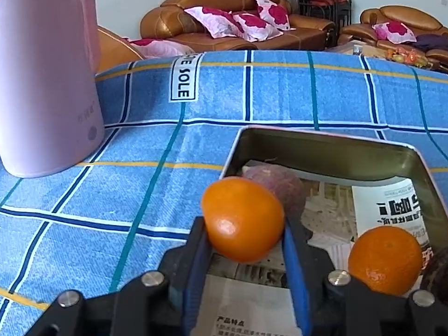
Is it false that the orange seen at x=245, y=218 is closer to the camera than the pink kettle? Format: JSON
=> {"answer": "no"}
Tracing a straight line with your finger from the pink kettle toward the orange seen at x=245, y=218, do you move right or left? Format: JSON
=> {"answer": "right"}
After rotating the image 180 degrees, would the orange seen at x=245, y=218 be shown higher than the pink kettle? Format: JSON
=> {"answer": "yes"}
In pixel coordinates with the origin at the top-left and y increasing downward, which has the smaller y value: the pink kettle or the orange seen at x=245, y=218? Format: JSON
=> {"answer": "the pink kettle"}
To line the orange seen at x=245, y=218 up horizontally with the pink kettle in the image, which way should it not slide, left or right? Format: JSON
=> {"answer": "right"}
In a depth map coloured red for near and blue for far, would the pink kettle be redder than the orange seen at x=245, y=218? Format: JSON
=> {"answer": "no"}
